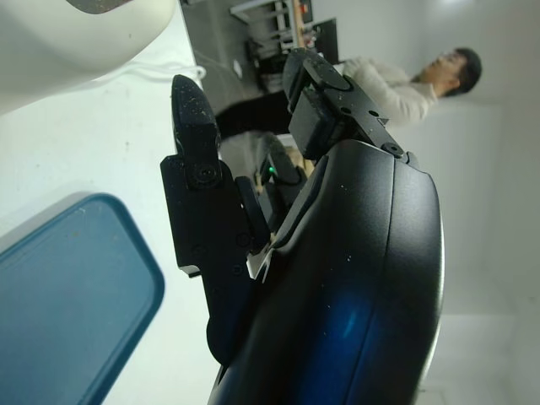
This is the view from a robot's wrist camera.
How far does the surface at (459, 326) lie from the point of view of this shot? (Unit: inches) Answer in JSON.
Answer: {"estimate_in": 111.4}
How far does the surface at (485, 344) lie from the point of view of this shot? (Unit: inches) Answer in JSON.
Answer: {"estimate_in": 104.8}
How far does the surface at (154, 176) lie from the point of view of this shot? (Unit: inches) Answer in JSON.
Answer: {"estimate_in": 12.8}
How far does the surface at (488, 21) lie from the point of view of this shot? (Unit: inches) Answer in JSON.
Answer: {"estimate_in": 92.1}
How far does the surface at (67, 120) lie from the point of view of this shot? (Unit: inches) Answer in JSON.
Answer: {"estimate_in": 9.0}
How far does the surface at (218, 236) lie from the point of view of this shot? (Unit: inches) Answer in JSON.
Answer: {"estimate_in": 3.0}
